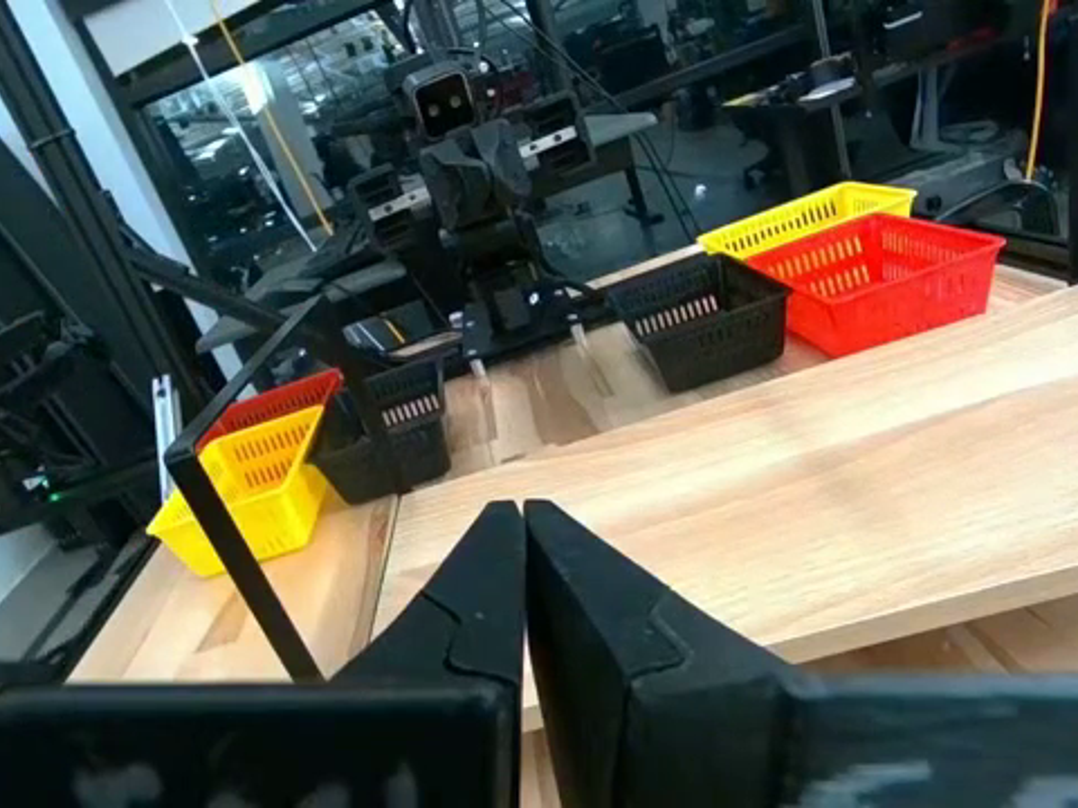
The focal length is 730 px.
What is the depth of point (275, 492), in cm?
50.7
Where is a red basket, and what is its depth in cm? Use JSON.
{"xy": [928, 283], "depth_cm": 49.2}
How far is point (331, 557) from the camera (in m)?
0.51
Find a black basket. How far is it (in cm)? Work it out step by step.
Position in the image: (704, 326)
Opposite edges: (639, 342), (787, 287)
Size in the image = sqrt((787 - 639)^2 + (342 - 287)^2) = 158 px
True size ≈ 11.5 cm
Depth = focal length * true size / size in the image = 730 * 11.5 / 158 = 53.1 cm
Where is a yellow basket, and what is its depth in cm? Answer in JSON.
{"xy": [259, 458], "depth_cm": 65.2}
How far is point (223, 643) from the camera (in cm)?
45.9
